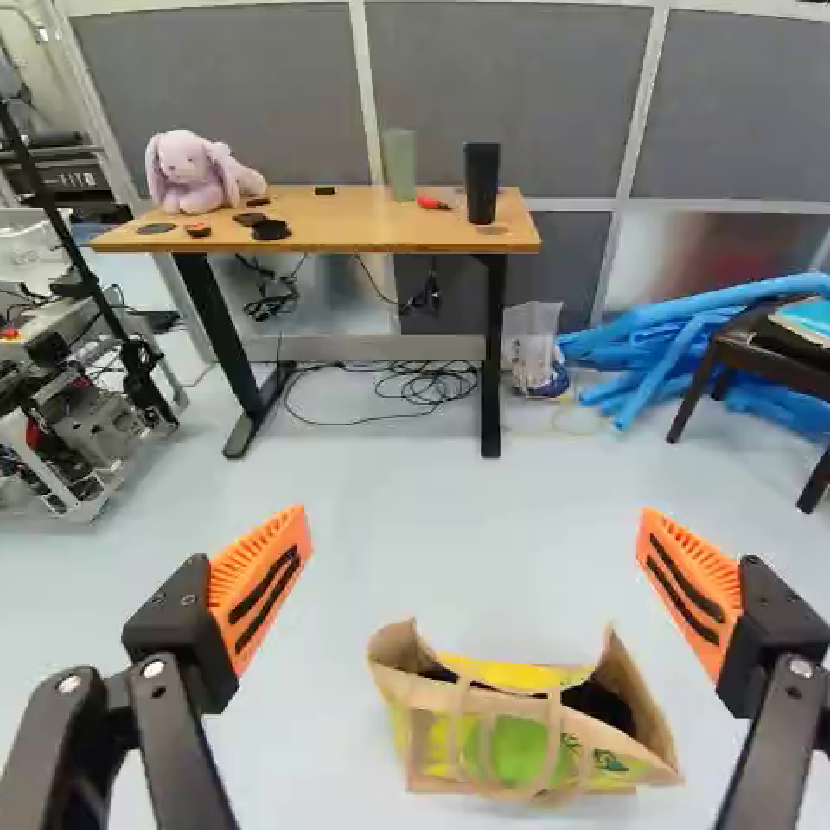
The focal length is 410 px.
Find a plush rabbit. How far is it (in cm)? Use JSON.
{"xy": [189, 173], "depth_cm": 102.0}
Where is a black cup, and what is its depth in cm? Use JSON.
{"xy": [483, 182], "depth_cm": 95.9}
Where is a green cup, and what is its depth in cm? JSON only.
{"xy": [402, 165], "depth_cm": 113.8}
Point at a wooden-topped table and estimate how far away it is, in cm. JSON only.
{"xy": [372, 215], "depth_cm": 108.7}
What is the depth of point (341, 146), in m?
1.28
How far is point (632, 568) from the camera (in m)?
1.10
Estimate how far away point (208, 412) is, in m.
1.56
